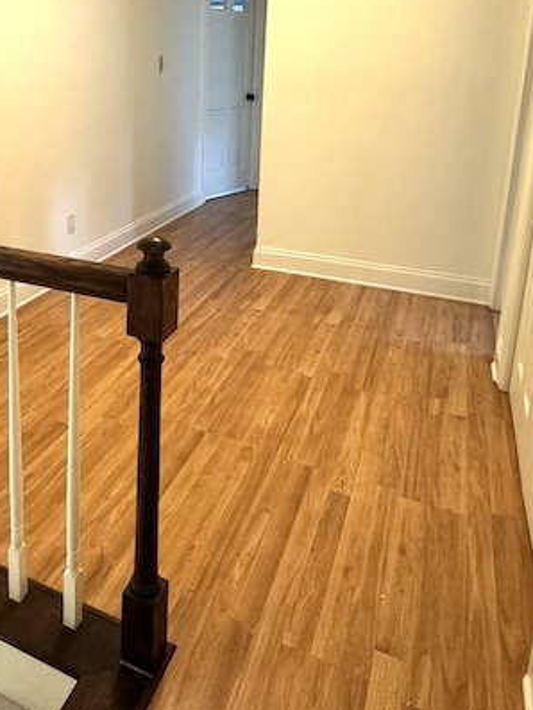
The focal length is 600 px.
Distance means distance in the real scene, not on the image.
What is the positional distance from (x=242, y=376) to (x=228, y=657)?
1241 mm

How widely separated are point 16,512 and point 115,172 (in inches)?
112

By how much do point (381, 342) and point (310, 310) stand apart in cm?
45

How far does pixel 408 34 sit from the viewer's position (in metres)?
3.08

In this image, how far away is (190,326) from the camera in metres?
3.13

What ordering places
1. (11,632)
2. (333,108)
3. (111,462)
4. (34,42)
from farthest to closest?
1. (333,108)
2. (34,42)
3. (111,462)
4. (11,632)

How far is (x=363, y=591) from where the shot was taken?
187 cm

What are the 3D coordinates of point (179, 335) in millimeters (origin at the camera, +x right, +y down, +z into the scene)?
(-446, -128, 3049)

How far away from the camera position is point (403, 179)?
345cm

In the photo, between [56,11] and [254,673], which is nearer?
[254,673]

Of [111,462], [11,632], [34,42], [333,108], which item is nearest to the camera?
[11,632]

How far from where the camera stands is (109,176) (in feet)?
12.3

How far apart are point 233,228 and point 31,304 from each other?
1.96 m

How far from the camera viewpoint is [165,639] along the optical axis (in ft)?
5.34

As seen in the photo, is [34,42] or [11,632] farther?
[34,42]

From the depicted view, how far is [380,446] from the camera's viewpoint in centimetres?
242

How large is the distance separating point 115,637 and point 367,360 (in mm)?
1712

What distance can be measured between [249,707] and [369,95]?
2.86 meters

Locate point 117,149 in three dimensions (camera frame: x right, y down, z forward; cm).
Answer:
(-100, -138, 376)

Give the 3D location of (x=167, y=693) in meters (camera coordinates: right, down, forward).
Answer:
(-0.24, 0.71, 1.56)

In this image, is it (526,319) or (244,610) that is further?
(526,319)

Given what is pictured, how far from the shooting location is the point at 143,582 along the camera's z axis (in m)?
1.47

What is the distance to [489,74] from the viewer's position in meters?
3.09
